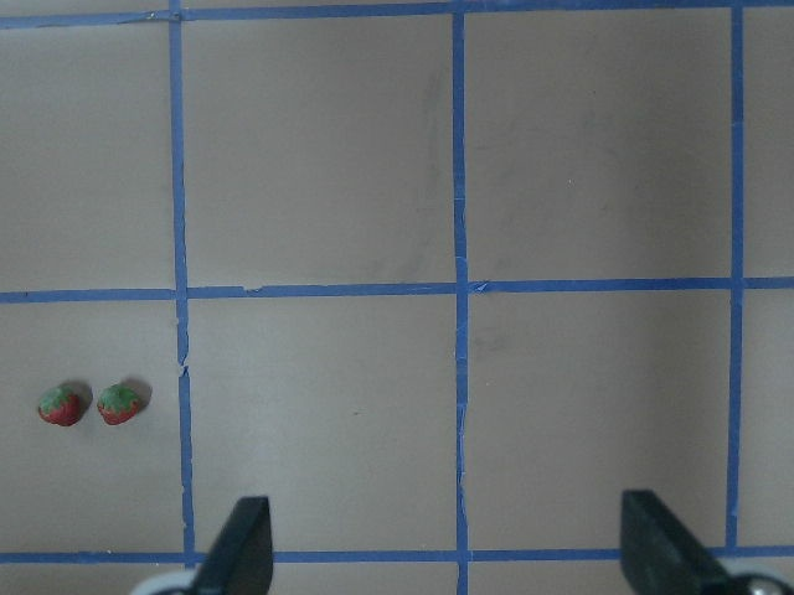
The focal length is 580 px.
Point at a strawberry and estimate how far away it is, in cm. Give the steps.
Position in the image: (58, 408)
Edge pixels: (59, 387), (59, 425)
Size in the image = 425 - 387 = 38 px
Actual size ~ 3.2 cm
Depth = focal length * actual size / size in the image = 580 * 3.2 / 38 = 48.8 cm
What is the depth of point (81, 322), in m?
0.506
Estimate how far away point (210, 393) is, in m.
0.508
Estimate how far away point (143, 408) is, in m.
0.509
